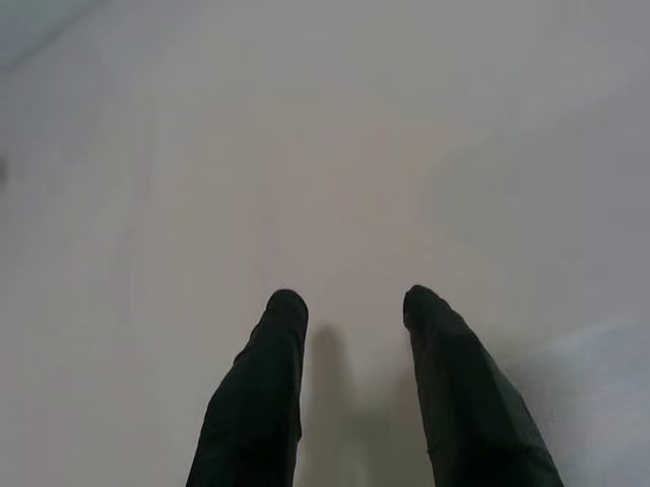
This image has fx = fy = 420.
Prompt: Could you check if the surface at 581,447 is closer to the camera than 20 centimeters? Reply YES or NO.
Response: YES.

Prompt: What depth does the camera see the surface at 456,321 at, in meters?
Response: Somewhere near 0.085 meters.

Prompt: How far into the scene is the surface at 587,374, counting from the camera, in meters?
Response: About 0.107 meters.

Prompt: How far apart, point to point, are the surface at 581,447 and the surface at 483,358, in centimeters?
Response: Looks like 5.3 centimeters.

